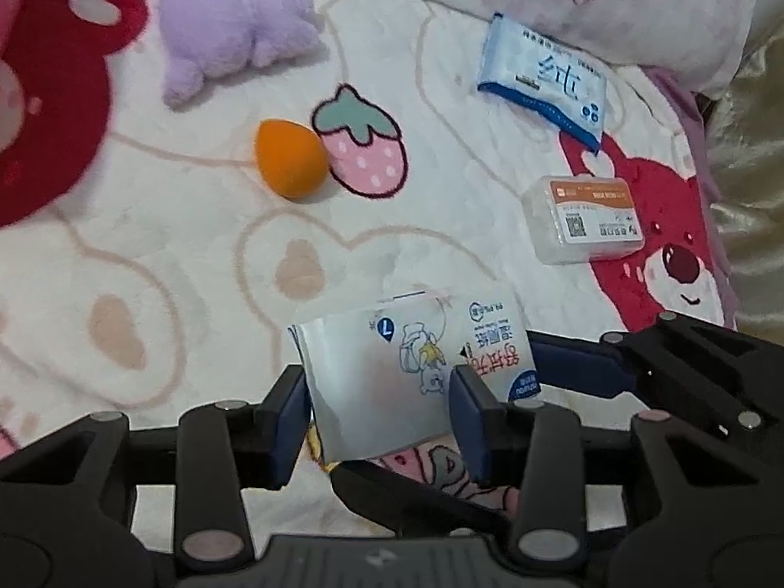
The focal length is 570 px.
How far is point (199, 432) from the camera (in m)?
0.09
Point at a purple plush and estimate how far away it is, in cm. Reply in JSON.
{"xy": [233, 28], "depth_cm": 32.4}
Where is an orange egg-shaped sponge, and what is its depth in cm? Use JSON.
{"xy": [289, 160], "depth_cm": 31.4}
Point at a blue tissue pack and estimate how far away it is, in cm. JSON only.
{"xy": [542, 78], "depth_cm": 44.1}
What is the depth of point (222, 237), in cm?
30.7
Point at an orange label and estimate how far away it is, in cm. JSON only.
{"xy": [588, 226], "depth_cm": 38.9}
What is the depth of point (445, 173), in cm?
38.8
